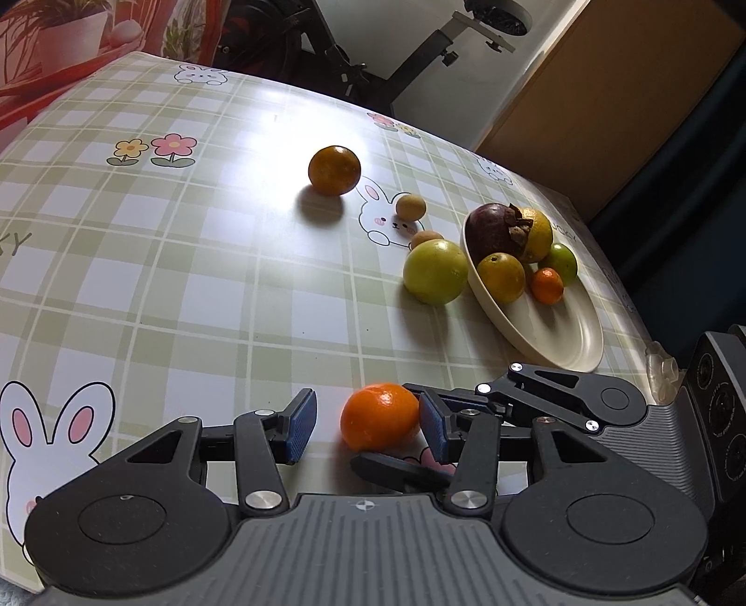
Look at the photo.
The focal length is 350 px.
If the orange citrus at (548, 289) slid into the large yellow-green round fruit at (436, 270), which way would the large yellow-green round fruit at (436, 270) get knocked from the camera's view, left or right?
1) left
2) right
1
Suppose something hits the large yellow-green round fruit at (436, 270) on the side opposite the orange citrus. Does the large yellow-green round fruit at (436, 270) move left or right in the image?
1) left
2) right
2
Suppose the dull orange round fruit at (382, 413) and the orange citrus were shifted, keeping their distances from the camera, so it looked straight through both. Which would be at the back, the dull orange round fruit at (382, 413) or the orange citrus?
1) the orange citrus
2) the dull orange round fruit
1
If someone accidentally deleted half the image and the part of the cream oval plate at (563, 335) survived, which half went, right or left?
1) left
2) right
1
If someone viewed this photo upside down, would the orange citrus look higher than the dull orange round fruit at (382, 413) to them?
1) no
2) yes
1
